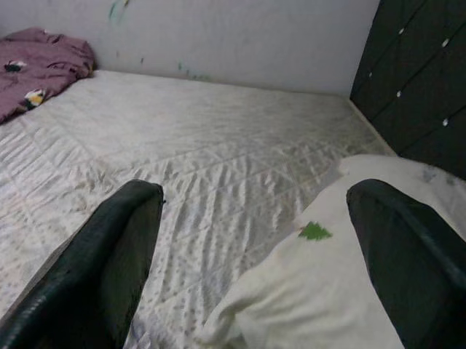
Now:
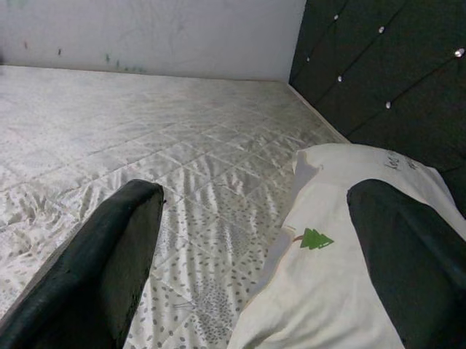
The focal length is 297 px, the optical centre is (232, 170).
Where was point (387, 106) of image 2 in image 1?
[444, 123]
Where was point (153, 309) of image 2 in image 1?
[165, 272]
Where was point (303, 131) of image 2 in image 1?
[352, 145]
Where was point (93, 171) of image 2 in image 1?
[146, 157]
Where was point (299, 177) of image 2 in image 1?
[325, 180]
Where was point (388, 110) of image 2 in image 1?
[445, 127]
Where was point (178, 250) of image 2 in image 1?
[200, 230]
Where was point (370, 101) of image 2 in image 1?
[426, 117]
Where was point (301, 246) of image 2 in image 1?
[299, 236]
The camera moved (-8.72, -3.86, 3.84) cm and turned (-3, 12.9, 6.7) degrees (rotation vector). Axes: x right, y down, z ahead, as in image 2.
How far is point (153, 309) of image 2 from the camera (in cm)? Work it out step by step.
Same point in image 1: (165, 272)
Lens distortion: small
With the camera's turn undone = (165, 272) rotated by (3, -12.9, -6.7) degrees = (104, 273)
Disparity in x = 104 − 153 = -49 px
Pixels from centre = 104 − 232 = -128 px
Depth = (focal length × move right − pixels from centre × move ahead) / disparity = (297 × (-8.72) − (-128) × 3.84) / (-49) = (-2589.84 − (-491.52)) / (-49) = -2098.32 / (-49) = 42.8 cm
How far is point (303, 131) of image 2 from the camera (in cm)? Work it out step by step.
Same point in image 1: (352, 145)
Lens distortion: small
With the camera's turn undone = (352, 145) rotated by (3, -12.9, -6.7) degrees = (276, 122)
Disparity in x = 276 − 303 = -27 px
Pixels from centre = 276 − 232 = 44 px
Depth = (focal length × move right − pixels from centre × move ahead) / disparity = (297 × (-8.72) − 44 × 3.84) / (-27) = (-2589.84 − 168.96) / (-27) = -2758.8 / (-27) = 102.2 cm
